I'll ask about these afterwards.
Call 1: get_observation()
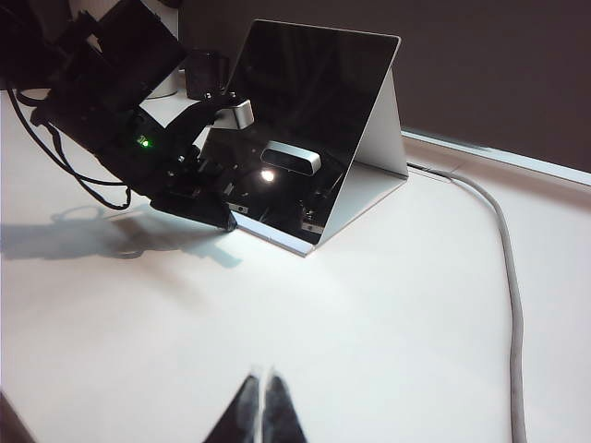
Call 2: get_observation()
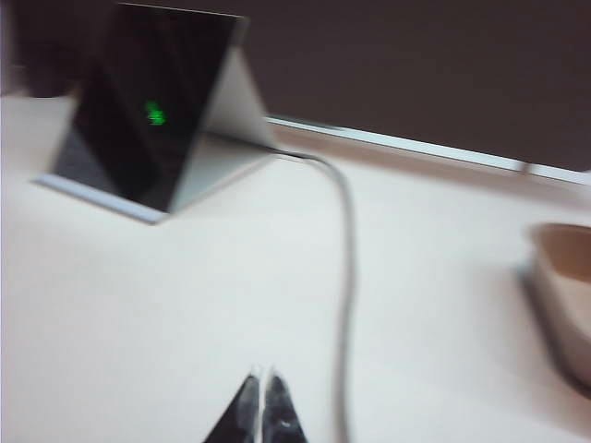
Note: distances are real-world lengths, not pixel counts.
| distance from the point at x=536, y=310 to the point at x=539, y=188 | 10.9 inches. |
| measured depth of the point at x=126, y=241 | 16.5 inches. |
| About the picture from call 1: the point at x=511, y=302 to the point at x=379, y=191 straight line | 9.2 inches. |
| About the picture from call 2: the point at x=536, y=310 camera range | 14.4 inches. |
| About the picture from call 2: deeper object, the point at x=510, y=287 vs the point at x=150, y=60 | The point at x=150, y=60. |
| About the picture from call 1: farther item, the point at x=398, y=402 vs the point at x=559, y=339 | The point at x=559, y=339. |
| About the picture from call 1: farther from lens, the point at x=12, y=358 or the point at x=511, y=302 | The point at x=511, y=302. |
